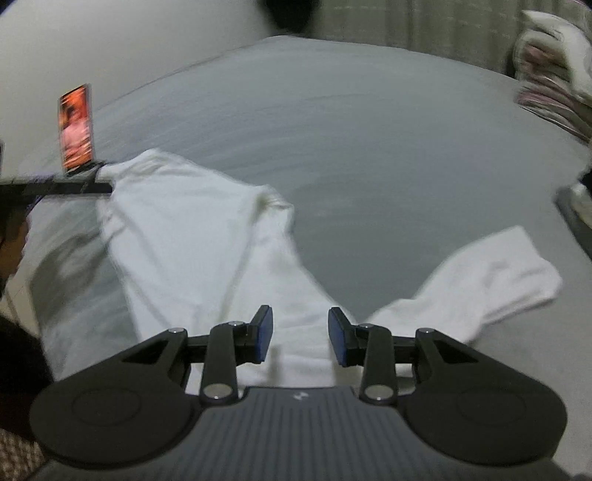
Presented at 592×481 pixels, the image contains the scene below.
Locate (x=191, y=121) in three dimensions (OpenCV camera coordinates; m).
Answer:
(-0.210, -0.242, 0.469)

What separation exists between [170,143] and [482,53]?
2.305 meters

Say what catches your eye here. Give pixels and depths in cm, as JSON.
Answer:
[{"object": "garment", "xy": [192, 229], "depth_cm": 25.3}, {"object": "phone", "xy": [76, 130], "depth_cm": 33.8}]

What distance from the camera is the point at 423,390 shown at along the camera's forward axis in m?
0.052

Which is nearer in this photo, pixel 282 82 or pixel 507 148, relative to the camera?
pixel 507 148

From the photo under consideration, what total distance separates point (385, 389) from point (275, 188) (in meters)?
0.254

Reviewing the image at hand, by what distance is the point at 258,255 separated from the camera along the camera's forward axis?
22.2 cm

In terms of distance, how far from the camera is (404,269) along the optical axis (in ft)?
0.663

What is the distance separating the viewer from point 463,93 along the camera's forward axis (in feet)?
1.744

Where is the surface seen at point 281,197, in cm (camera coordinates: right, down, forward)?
(-1.8, -4.9, 27.5)

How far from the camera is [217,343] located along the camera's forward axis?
7.8 centimetres

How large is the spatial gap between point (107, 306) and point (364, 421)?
0.851 ft

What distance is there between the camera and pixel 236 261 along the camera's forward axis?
0.220 meters

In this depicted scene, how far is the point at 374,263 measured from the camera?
0.686 ft

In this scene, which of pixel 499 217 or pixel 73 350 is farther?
pixel 499 217

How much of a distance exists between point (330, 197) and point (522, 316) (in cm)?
21.1

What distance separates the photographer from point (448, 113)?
0.425 meters

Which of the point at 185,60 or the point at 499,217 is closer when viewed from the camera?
the point at 499,217
